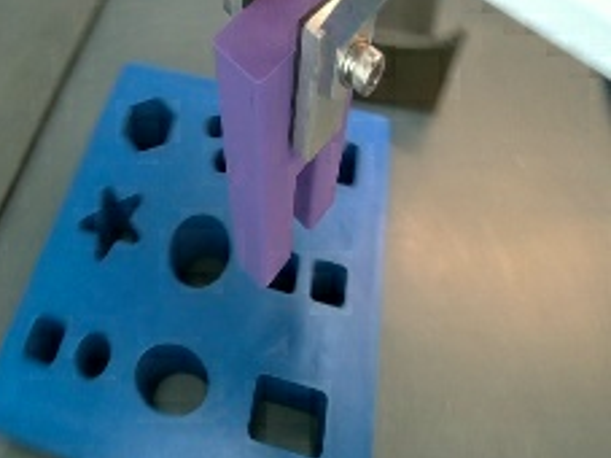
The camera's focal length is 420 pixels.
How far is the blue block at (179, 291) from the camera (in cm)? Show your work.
True size: about 22.9 cm
Edge pixels: (38, 261), (378, 334)
Size in pixels = sqrt((378 - 38)^2 + (334 - 261)^2) = 348 px
Distance = focal length * true size / size in pixels = 420 * 22.9 / 348 = 27.6 cm
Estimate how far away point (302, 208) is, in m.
0.213
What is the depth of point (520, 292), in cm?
32.9
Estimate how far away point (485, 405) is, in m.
0.294
